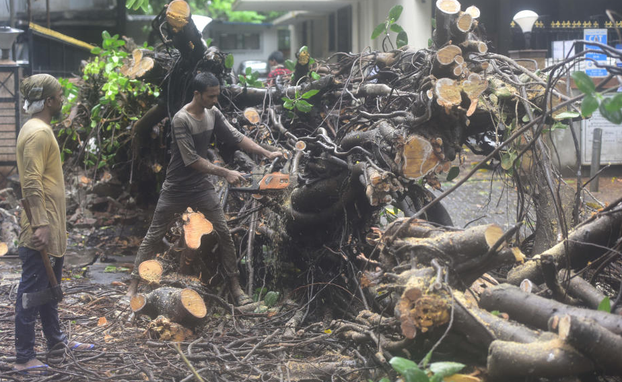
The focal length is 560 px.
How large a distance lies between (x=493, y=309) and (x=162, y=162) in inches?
210

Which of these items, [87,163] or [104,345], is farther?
[87,163]

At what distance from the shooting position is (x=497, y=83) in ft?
14.2

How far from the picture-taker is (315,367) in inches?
149

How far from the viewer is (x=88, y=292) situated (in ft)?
18.5

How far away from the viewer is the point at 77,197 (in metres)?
8.79

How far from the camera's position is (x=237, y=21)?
98.9 feet

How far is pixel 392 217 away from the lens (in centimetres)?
515

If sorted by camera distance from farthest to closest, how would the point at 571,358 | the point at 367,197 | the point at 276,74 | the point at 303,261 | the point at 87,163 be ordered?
the point at 276,74 → the point at 87,163 → the point at 303,261 → the point at 367,197 → the point at 571,358

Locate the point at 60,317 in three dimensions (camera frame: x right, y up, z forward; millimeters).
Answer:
(-2232, -1130, 4971)

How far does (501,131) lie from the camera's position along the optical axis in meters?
4.55

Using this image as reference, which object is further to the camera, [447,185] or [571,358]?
[447,185]

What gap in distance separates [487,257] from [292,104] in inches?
123

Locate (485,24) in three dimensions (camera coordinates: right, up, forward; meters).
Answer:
(4.13, 3.93, 13.19)

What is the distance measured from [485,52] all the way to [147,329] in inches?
136

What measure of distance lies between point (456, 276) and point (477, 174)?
846 centimetres

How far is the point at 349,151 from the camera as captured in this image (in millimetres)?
4137

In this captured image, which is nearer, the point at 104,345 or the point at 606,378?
the point at 606,378

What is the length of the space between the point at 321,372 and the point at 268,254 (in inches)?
71.0

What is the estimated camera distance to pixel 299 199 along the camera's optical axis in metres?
4.72

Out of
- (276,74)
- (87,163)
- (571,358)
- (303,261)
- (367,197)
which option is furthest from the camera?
(276,74)

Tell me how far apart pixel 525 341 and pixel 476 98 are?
1655 mm

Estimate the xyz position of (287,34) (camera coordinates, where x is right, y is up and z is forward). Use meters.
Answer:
(-1.38, 9.30, 33.06)
